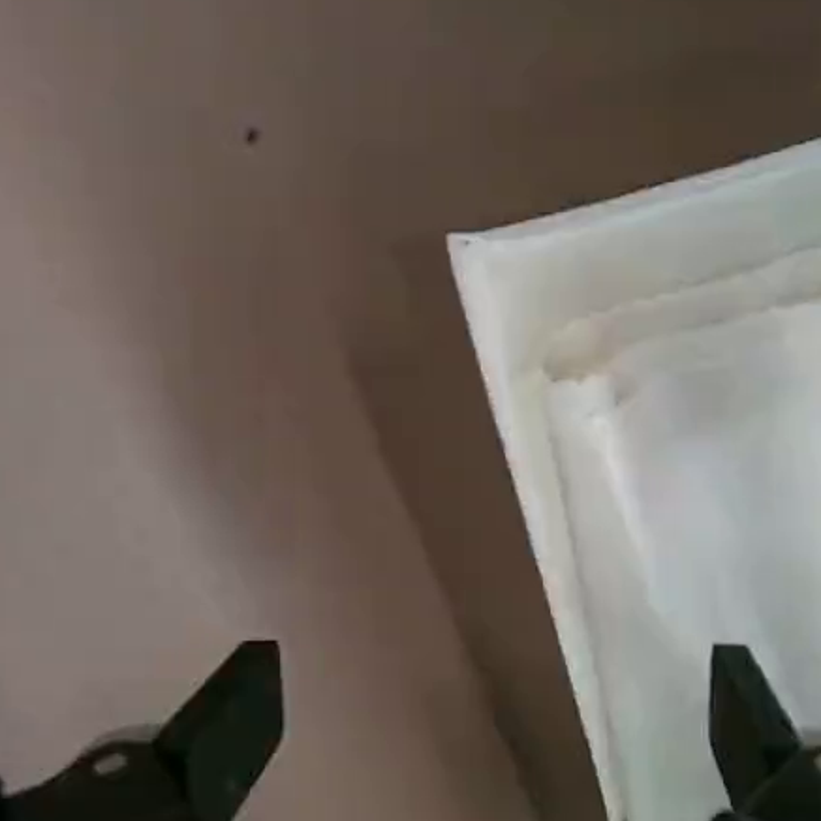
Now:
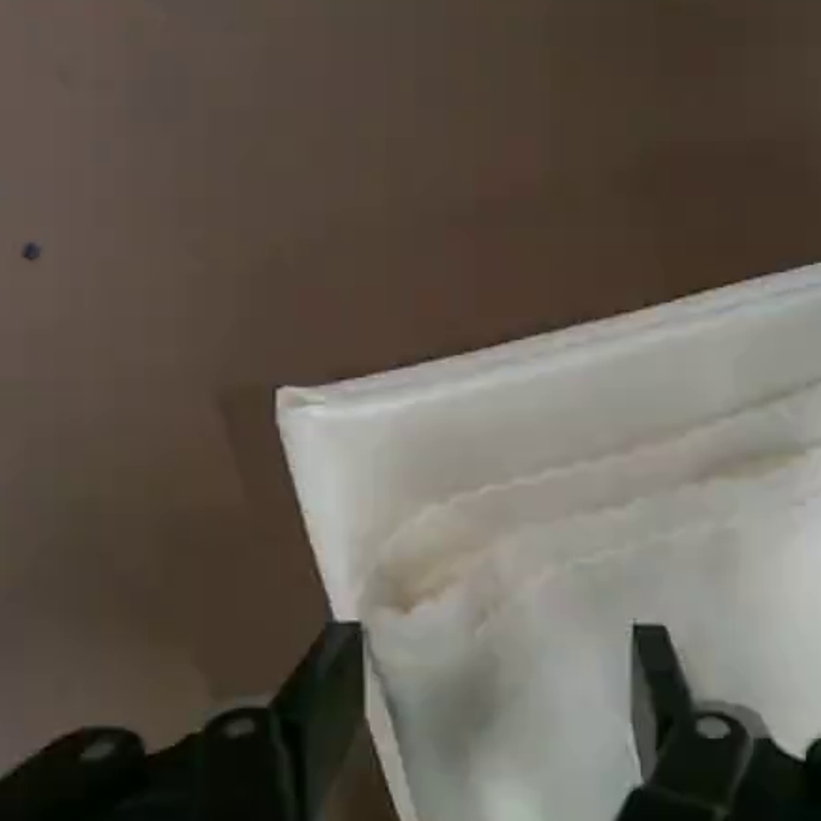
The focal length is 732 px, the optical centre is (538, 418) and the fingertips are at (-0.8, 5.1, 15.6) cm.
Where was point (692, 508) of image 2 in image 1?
[780, 324]
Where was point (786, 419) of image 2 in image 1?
out of view
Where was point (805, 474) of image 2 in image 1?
out of view
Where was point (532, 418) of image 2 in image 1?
[650, 253]
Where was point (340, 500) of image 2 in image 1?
[501, 321]
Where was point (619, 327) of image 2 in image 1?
[716, 179]
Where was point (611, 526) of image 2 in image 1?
[715, 338]
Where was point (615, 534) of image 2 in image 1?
[717, 345]
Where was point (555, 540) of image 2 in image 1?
[670, 349]
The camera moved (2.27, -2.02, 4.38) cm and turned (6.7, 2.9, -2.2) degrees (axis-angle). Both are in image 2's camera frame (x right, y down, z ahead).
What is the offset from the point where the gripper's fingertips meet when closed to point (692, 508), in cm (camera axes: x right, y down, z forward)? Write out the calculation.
Same point in image 1: (780, 324)
Lens distortion: small
Corrected for the turn = (780, 324) rotated by (-6.7, -2.9, 2.2) degrees = (740, 419)
Shift in y = 419 - 508 = -89 px
Pixels from centre = 419 - 418 = 1 px
Depth = (focal length * move down - pixels from centre * move ahead) / shift = (732 * (-2.02) - 1 * 4.38) / (-89) = (-1478.64 - 4.38) / (-89) = -1483.02 / (-89) = 16.7 cm
Right of the camera = (x - centre x) * depth / focal length = (692 - 538) * 16.7 / 732 = 3.5 cm
Down from the camera = (y - centre y) * depth / focal length = (508 - 418) * 16.7 / 732 = 2.1 cm
From the fingertips = (right, down, depth) - fingertips = (3.5, 2.1, 16.7) - (-0.8, 5.1, 15.6) = (4.3, -3.0, 1.1) cm
Between the fingers? no
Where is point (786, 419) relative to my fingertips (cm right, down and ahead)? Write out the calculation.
Same point in image 1: out of view, so can't triangulate
Depth by eye ~ 17.8 cm
Right of the camera = (x - centre x) * depth / focal length = (786 - 538) * 17.8 / 732 = 6.0 cm
Down from the camera = (y - centre y) * depth / focal length = (419 - 418) * 17.8 / 732 = 0.0 cm
From the fingertips = (right, down, depth) - fingertips = (6.0, 0.0, 17.8) - (-0.8, 5.1, 15.6) = (6.8, -5.1, 2.2) cm
Between the fingers? no
